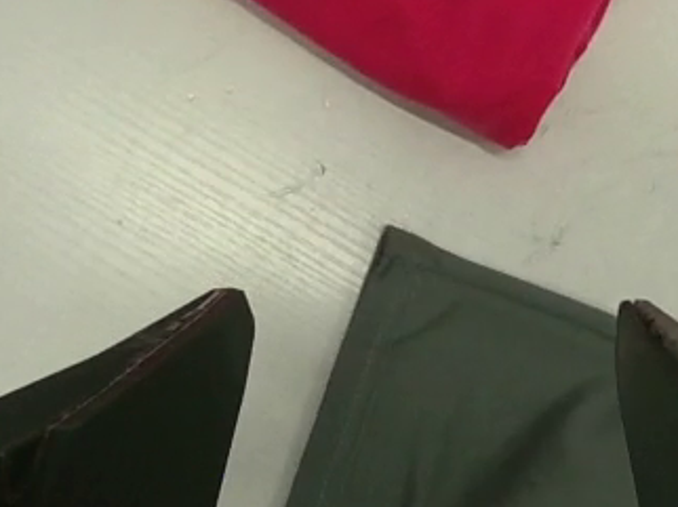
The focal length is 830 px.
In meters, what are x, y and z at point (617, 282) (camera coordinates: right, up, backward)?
(0.113, -0.012, -0.324)

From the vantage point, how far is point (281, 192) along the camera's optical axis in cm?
31.2

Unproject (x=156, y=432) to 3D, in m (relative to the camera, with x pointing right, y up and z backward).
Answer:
(-0.024, -0.024, -0.115)

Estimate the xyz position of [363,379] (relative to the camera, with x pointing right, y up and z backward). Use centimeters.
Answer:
(1.0, -4.7, -31.1)

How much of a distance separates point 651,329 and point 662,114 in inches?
9.34

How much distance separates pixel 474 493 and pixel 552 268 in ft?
0.301

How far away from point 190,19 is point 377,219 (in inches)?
3.96

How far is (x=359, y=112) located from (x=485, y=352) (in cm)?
10.4

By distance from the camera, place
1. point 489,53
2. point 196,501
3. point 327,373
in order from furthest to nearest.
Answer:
1. point 327,373
2. point 489,53
3. point 196,501

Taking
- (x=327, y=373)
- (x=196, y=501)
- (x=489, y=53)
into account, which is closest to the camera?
(x=196, y=501)

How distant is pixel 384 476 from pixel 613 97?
17.6 centimetres

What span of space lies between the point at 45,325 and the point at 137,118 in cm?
7.8

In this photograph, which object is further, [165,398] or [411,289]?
[411,289]

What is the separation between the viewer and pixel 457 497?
0.313m

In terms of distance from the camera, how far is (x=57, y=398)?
0.330 ft

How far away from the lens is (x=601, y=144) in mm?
326

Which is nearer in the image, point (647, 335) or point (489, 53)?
point (647, 335)

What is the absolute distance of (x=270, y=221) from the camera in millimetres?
311

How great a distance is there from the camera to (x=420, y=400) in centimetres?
31.4

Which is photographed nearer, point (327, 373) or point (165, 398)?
point (165, 398)

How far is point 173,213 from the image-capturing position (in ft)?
1.009

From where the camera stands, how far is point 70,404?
0.098 meters

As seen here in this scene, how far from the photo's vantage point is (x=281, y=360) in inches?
12.16
